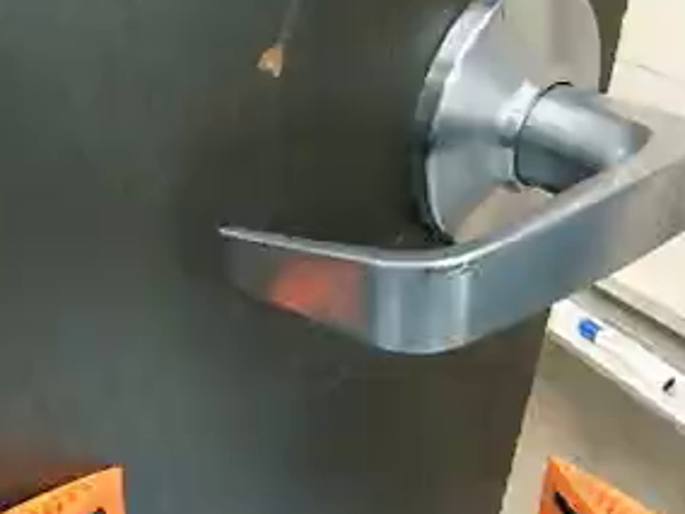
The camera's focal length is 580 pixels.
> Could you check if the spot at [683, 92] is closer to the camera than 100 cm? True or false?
True
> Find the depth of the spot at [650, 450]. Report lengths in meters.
0.77 m
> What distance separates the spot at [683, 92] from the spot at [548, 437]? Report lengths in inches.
23 in
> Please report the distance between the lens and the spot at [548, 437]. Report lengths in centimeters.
94 cm
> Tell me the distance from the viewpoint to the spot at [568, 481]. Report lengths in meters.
0.16 m
